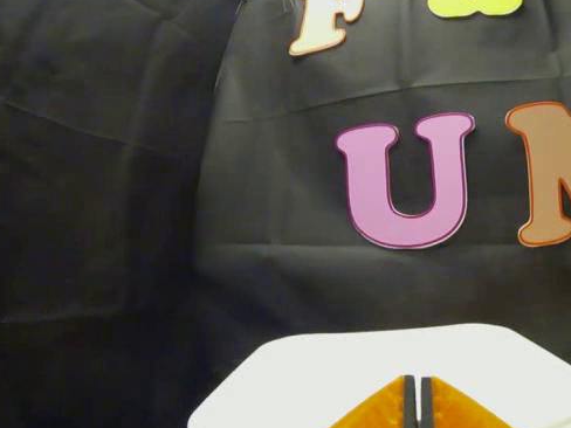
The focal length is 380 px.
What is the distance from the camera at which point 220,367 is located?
99.5cm

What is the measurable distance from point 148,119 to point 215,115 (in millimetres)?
247

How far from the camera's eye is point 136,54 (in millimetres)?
740

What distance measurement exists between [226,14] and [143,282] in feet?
2.858

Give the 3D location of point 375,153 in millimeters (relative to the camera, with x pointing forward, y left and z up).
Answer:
(743, -183, 143)

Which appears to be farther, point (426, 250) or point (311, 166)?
point (311, 166)

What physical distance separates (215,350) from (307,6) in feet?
3.608

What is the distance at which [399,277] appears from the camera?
2.348 feet

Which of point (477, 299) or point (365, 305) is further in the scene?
point (365, 305)

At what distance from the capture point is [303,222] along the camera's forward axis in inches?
33.50

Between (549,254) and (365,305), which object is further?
(365,305)

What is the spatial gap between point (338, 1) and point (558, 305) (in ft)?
3.173

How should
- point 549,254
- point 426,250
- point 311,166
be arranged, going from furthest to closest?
point 311,166 → point 426,250 → point 549,254

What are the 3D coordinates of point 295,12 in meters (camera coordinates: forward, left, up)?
(0.900, 0.021, 0.627)

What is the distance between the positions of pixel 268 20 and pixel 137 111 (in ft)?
1.607

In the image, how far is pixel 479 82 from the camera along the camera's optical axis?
0.608 metres

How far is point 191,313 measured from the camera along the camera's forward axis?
94.6 cm

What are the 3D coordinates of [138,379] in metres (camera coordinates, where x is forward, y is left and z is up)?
(0.747, 0.381, -0.418)

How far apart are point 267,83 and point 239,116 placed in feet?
0.403

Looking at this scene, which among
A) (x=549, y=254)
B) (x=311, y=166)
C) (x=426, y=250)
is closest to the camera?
(x=549, y=254)

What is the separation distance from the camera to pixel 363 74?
2.502 ft

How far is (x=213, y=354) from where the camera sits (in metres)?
0.998

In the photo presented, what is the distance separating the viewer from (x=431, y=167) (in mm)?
670
